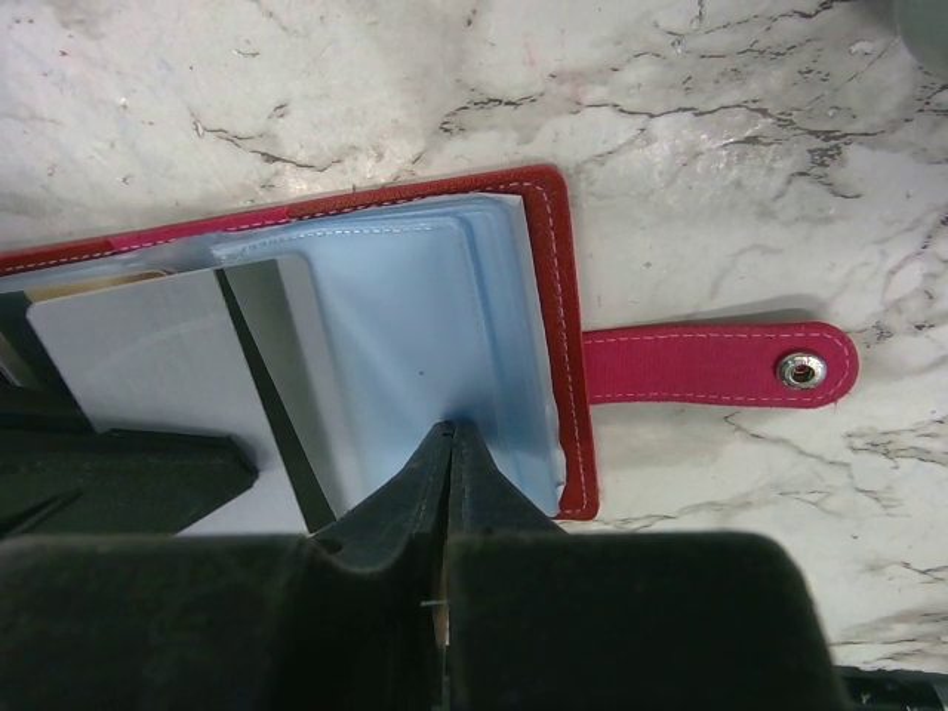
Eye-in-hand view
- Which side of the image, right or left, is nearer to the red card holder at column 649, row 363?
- right
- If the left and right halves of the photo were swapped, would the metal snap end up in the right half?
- no
